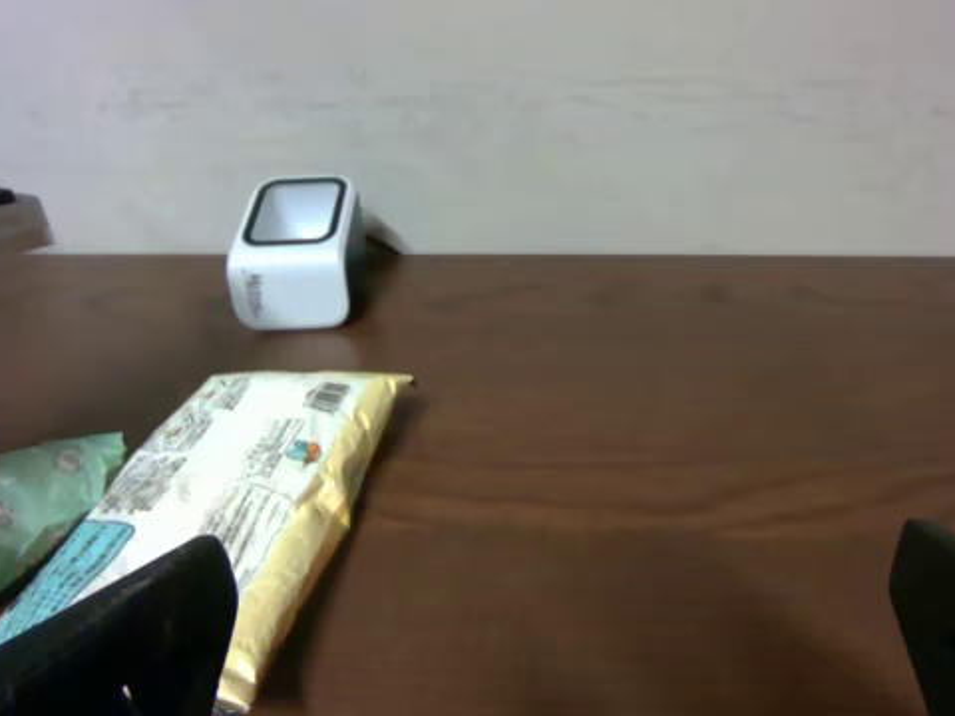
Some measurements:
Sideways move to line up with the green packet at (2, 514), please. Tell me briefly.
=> 24.8 cm left, more or less.
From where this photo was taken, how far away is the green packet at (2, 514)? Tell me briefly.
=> 28.7 cm from the camera.
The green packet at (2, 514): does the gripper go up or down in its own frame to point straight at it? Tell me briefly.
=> It's down in the gripper's frame.
